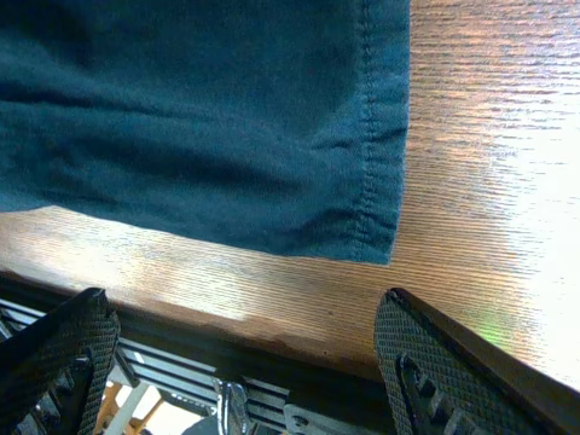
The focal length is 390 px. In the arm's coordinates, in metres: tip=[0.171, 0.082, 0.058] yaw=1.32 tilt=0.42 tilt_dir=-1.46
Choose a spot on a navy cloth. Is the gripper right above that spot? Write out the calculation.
Navy cloth: pixel (192, 119)
Going straight down, the gripper lands at: (317, 212)
Error right in the image ≈ -0.050 m
Error up in the image ≈ 0.031 m
Image right, in the arm's axes = (cos(yaw), sin(yaw)) = (cos(1.32), sin(1.32)) = (0.248, 0.969)
Image up, in the arm's axes = (-sin(yaw), cos(yaw)) = (-0.969, 0.248)
Move = error right · image right + error up · image up = -0.050 · (0.248, 0.969) + 0.031 · (-0.969, 0.248) = (-0.042, -0.041) m
Goal = tip + move = (0.171, 0.082) + (-0.042, -0.041) = (0.129, 0.041) m
Distance to move = √((-0.042)² + (-0.041)²) = 0.059 m
Lined up (within 0.02 m)? 0.059 ≥ 0.02, so no
